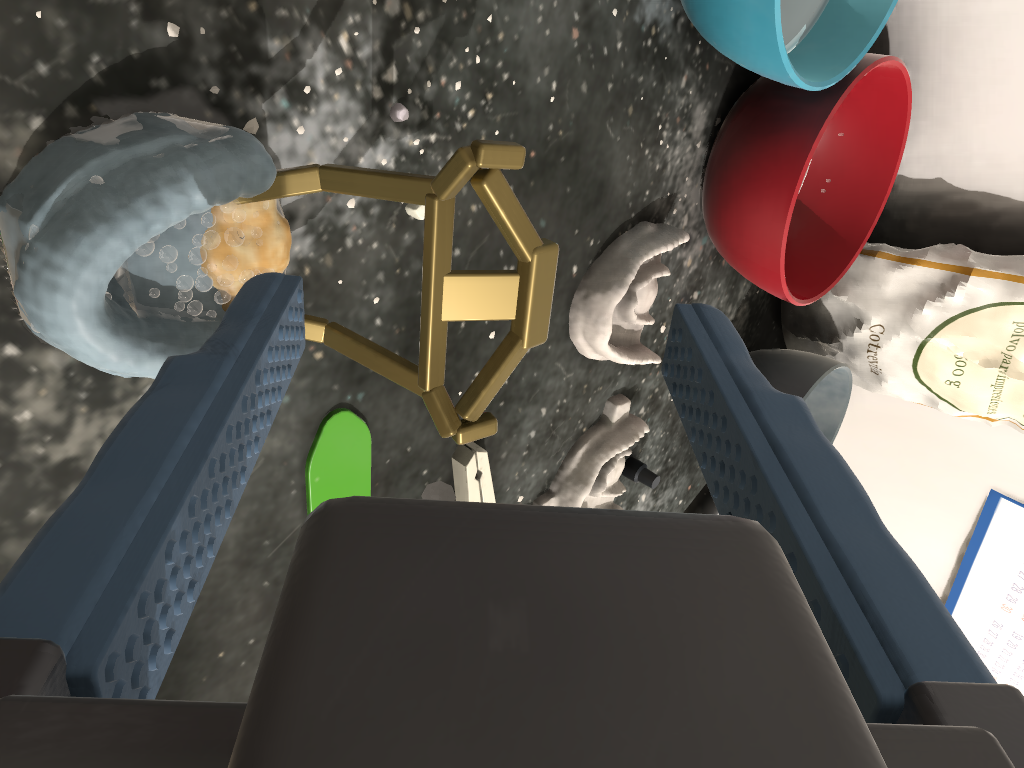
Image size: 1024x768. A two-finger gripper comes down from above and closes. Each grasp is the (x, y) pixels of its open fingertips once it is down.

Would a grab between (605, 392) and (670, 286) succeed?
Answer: Yes

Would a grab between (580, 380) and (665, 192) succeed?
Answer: No

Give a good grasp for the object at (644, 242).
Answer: [[597, 372], [645, 211]]

